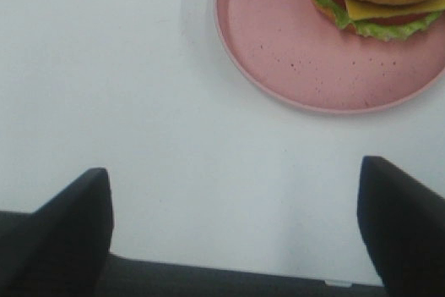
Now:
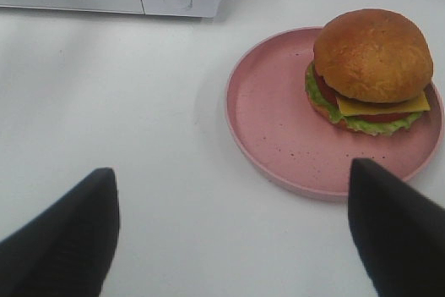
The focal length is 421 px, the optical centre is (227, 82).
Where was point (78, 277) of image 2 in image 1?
on the gripper
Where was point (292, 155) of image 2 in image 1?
[292, 65]
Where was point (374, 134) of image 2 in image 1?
[386, 39]
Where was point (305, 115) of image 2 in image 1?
[307, 17]
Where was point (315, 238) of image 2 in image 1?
[316, 155]
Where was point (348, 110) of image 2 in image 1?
[358, 13]
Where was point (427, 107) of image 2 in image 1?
out of view
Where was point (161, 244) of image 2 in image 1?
[153, 169]
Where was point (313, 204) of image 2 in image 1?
[315, 119]
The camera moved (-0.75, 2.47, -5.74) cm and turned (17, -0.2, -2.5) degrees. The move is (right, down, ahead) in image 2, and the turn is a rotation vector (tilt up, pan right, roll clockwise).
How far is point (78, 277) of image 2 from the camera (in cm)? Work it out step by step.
Match in image 1: it moves with the camera, so can't triangulate
Depth by eye ≈ 9.0 cm
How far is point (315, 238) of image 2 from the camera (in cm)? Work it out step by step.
Match in image 1: (316, 155)
Lens distortion: small
With the camera's turn undone = (316, 155) rotated by (-17, 0.2, 2.5) degrees = (321, 300)
Parallax in y = 300 - 238 = 62 px
Pixels from centre = 300 - 82 = 218 px
Depth = (focal length · move down - pixels from centre · move ahead) / parallax = (421 · 2.47 - 218 · (-5.74)) / 62 = (1039.87 - (-1251.32)) / 62 = 2291.19 / 62 = 37.0 cm
